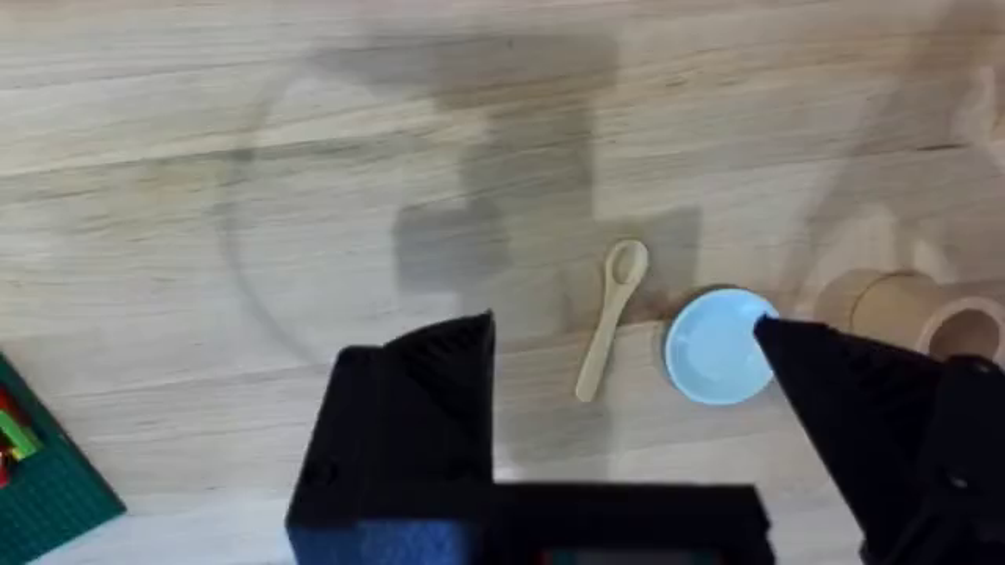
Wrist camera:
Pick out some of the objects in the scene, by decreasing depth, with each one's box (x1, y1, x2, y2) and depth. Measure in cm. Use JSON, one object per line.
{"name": "light blue bowl", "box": [664, 289, 779, 405], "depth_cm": 37.8}
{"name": "green plastic object", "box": [0, 353, 126, 565], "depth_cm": 36.9}
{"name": "wooden spoon", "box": [575, 240, 649, 402], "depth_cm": 36.1}

